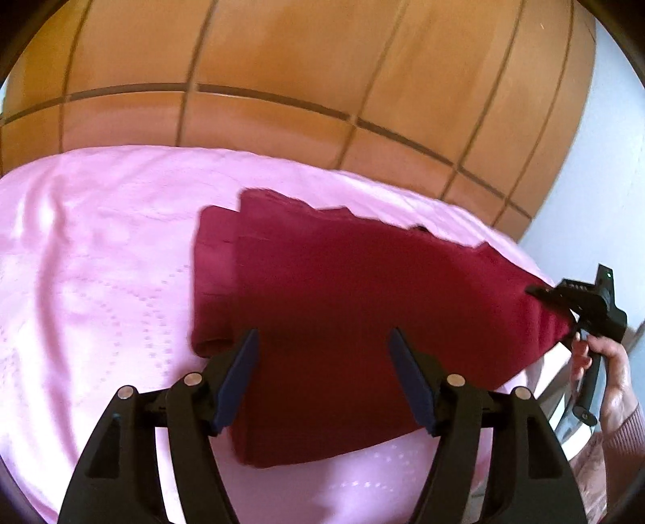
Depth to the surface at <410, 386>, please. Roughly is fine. 8 centimetres
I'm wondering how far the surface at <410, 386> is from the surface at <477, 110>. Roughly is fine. 80 centimetres
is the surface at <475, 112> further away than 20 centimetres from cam yes
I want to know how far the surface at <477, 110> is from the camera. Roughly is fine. 52 centimetres
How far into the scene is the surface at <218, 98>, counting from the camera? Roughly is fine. 39 centimetres
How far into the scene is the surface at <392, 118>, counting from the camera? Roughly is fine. 51 centimetres
